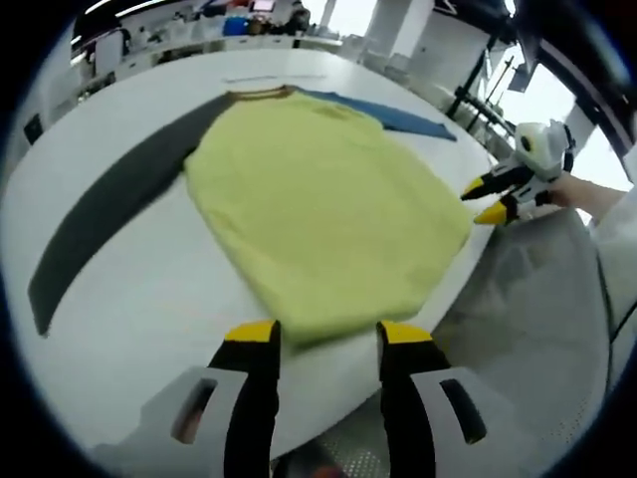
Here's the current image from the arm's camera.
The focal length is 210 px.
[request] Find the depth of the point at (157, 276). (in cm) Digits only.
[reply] 12
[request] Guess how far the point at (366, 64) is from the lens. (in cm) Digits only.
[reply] 238
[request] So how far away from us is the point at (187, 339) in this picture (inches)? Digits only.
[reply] 4
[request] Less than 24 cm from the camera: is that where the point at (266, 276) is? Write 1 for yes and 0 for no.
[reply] 1
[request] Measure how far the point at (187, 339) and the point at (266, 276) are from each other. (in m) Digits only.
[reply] 0.07
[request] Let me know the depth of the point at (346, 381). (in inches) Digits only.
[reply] 5
